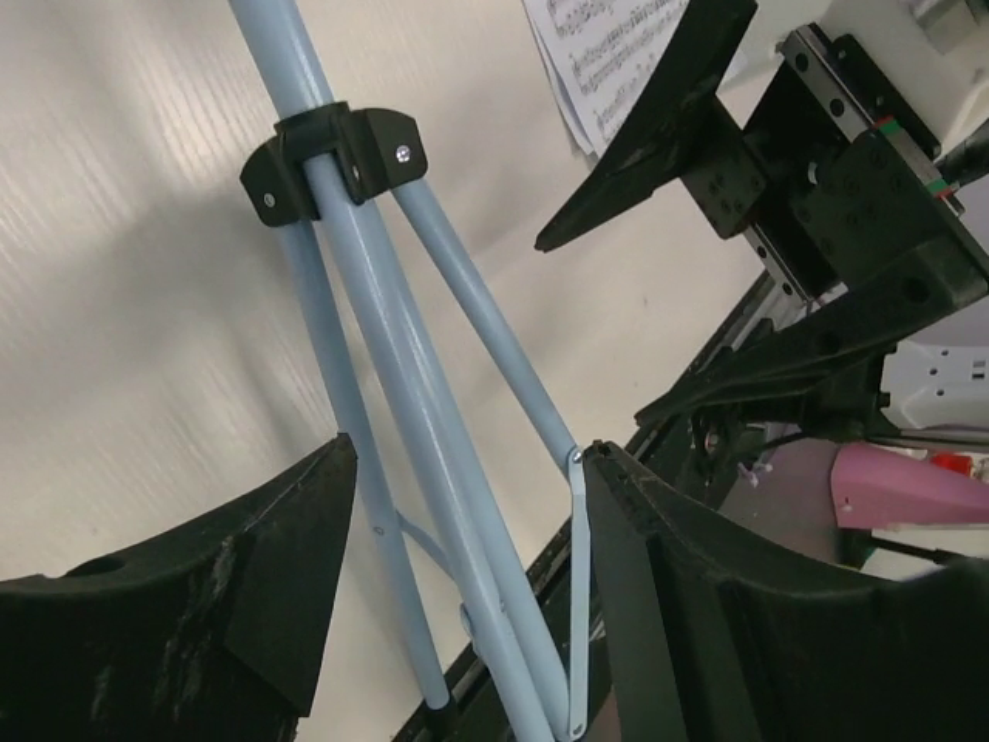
(1) Is the stand leg at pixel column 297, row 238 less than 4.9 cm from the gripper's fingertips?
Solution: no
